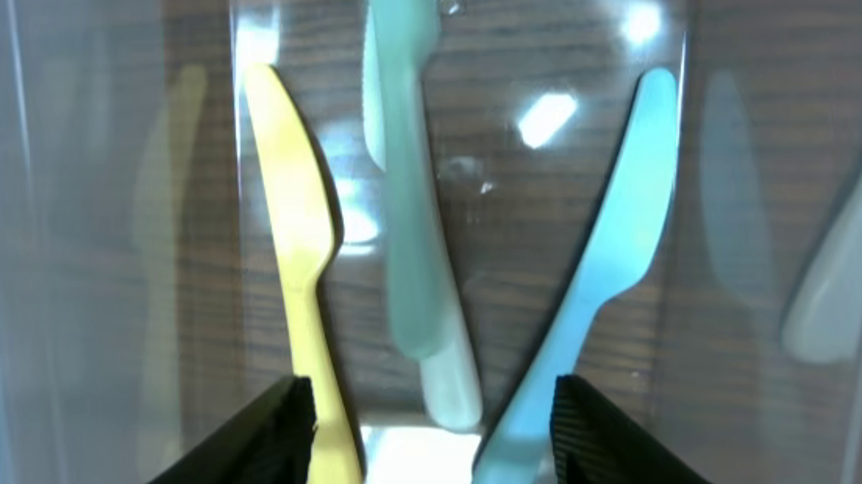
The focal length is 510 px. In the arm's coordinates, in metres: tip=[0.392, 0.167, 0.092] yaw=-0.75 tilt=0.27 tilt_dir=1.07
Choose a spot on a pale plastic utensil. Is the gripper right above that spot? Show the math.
Pale plastic utensil: pixel (625, 236)
Where the gripper would land: (444, 261)
Error right in the picture ≈ 0.063 m
Error up in the picture ≈ 0.013 m
Picture right, in the arm's axes = (cos(yaw), sin(yaw)) = (cos(-0.75), sin(-0.75)) = (0.732, -0.682)
Picture up, in the arm's axes = (-sin(yaw), cos(yaw)) = (0.682, 0.732)
Move = error right × picture right + error up × picture up = 0.063 × (0.732, -0.682) + 0.013 × (0.682, 0.732) = (0.055, -0.033) m
Target = tip + move = (0.392, 0.167) + (0.055, -0.033) = (0.447, 0.134) m
Length of the move = √(0.055² + (-0.033)²) = 0.064 m
Lined up (within 0.02 m)? 0.064 ≥ 0.02, so no
